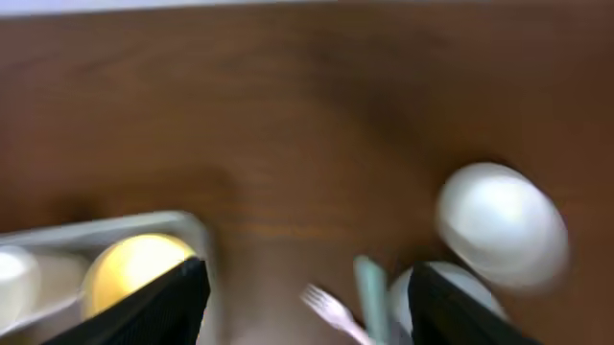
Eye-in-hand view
fingers to the yellow bowl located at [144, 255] forward along the tool axis	0.213 m
the yellow bowl horizontal side vs hand	left
